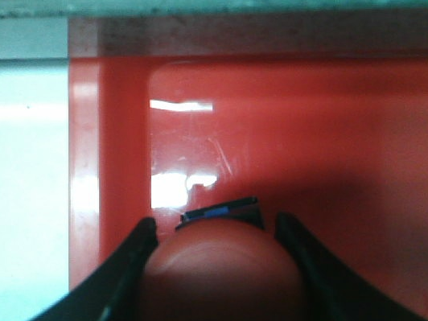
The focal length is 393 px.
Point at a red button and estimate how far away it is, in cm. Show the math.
Position in the image: (220, 281)
Endpoints: (142, 279), (301, 279)
Span in pixels = 301 − 142 = 159 px
Actual span ≈ 3.4 cm
Depth = focal length × actual span / span in pixels = 393 × 3.4 / 159 = 8.4 cm
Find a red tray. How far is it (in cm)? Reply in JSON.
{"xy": [323, 140], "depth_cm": 17.7}
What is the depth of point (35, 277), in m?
0.183
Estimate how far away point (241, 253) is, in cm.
8.4
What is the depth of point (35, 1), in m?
0.088
